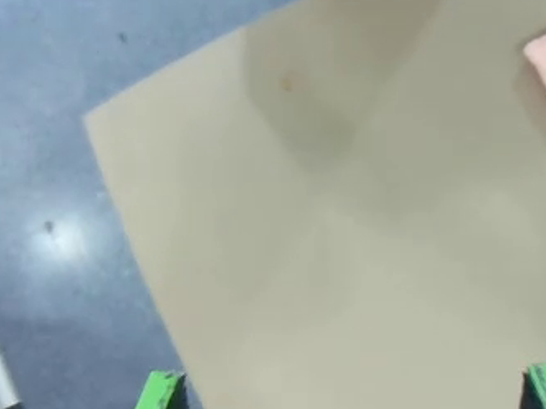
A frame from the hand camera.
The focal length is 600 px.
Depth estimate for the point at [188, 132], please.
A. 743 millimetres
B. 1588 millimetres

A.

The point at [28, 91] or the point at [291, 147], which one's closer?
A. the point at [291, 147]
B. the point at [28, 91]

A.

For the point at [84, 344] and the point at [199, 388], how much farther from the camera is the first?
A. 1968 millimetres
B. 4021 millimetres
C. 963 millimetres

C.

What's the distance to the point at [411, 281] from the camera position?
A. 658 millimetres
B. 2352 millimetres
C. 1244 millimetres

A.

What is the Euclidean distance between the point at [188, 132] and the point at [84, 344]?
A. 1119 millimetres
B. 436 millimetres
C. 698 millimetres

A.

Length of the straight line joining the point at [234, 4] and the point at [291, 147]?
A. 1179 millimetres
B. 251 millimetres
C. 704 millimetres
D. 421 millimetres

A.

